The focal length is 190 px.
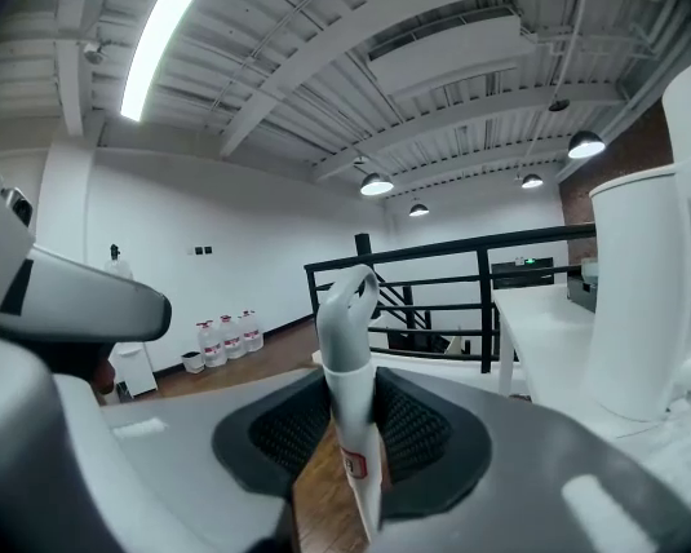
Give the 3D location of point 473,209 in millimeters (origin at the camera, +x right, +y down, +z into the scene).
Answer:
(3395, -1767, 4422)

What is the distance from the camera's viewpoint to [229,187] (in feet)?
7.665

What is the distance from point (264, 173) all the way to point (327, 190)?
145.5cm

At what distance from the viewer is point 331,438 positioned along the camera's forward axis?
2.996 feet

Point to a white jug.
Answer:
(669, 242)

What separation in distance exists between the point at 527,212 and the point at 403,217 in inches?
133.97

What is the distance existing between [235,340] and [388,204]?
17.270 feet

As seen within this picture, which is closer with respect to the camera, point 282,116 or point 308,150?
point 282,116

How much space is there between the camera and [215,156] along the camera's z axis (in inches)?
82.75

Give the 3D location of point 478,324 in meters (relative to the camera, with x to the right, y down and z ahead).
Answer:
(3.225, 1.205, 4.093)

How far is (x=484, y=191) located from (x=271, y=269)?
539.1 centimetres

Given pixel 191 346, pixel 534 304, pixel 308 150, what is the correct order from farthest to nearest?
pixel 308 150
pixel 191 346
pixel 534 304

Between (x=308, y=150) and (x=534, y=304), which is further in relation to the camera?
(x=308, y=150)

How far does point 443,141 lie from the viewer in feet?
9.567

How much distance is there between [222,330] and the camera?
211.6cm

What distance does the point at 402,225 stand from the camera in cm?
552.7

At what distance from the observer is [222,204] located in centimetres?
228.6

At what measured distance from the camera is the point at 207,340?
1934 millimetres
